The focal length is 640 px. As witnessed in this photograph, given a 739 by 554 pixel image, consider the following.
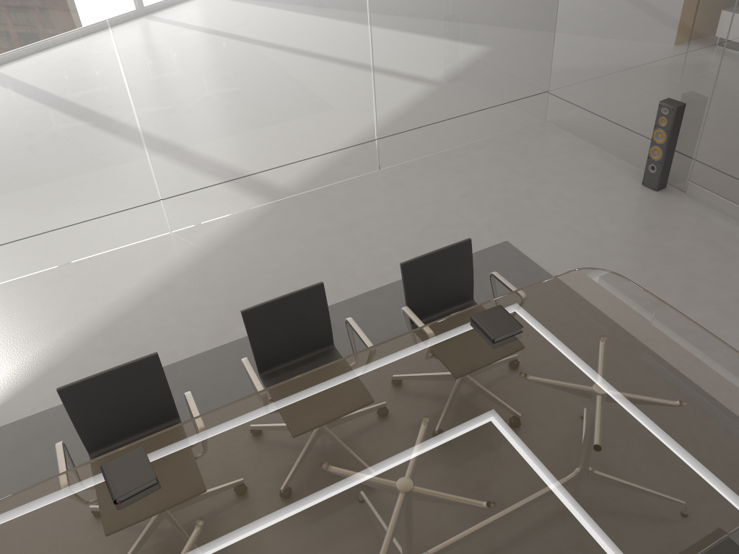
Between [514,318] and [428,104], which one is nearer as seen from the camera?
[514,318]

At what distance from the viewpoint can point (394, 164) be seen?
18.9ft

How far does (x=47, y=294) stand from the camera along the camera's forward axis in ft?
14.9

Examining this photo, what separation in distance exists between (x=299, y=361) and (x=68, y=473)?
1166 mm

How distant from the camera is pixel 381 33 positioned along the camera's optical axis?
5044 mm

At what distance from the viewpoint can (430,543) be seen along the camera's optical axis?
81.8 inches

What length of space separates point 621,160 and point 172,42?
12.4 ft

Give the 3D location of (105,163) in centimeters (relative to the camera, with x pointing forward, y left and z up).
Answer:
(459, 189, 81)

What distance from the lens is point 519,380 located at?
2.62 meters

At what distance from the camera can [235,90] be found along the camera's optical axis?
15.6ft

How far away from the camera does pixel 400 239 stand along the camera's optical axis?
4.81 meters

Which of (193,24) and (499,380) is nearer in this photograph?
(499,380)

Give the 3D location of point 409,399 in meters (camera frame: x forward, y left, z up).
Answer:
(2.58, -0.16, -0.49)

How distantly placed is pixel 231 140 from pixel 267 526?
11.2ft

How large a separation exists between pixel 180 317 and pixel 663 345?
292 centimetres

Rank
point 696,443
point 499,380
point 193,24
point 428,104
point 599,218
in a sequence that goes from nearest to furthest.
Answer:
point 696,443
point 499,380
point 193,24
point 599,218
point 428,104

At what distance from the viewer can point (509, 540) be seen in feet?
6.79

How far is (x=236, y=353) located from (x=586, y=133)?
384 cm

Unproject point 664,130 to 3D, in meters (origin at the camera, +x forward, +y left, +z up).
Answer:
(4.85, -2.23, 1.11)

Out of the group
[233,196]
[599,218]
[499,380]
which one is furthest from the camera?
[233,196]

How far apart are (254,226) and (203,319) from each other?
1126 millimetres

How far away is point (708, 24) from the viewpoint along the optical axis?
4.44 meters

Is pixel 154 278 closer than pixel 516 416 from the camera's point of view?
No
